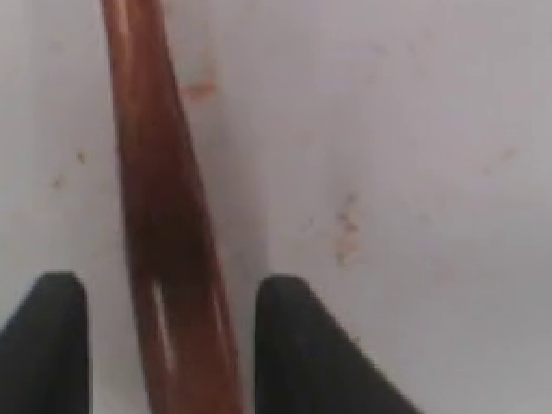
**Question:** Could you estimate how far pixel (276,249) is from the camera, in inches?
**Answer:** 6.1 inches

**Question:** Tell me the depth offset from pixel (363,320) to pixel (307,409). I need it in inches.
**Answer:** -2.8 inches

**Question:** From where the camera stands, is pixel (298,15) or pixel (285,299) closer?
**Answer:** Pixel (285,299)

